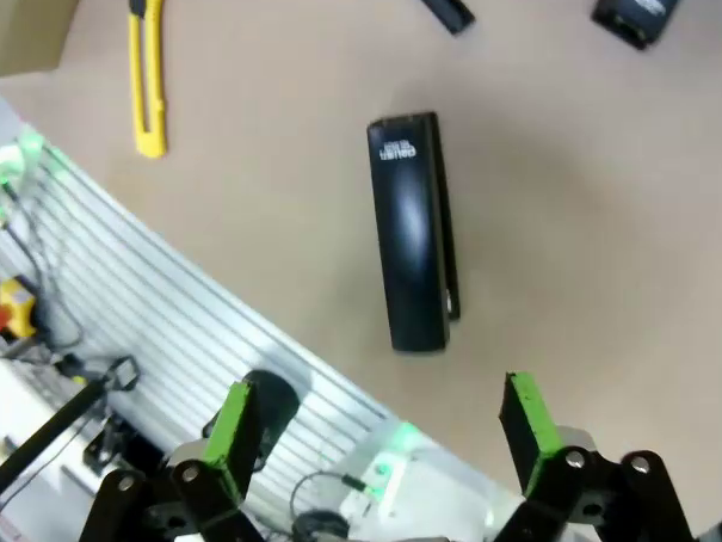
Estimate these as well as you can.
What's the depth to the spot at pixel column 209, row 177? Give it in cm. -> About 26.6cm
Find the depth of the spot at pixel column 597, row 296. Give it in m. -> About 0.226m
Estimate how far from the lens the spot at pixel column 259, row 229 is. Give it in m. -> About 0.271m
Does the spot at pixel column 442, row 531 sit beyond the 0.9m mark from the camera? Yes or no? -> No
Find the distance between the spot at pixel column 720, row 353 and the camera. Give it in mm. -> About 213mm
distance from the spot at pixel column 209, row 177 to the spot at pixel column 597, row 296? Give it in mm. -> About 249mm
